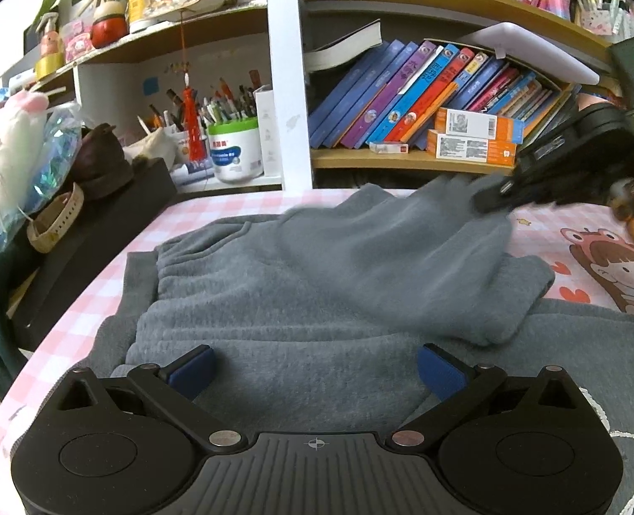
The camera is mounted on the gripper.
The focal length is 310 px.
depth reading for the grey fleece sweatshirt located at (300, 284): 18.4 centimeters
the pen tub located at (233, 150) observed depth: 46.2 centimeters
the black box located at (87, 242) depth from viewpoint: 27.2 centimeters
pixel (216, 402) depth value: 11.9 centimeters
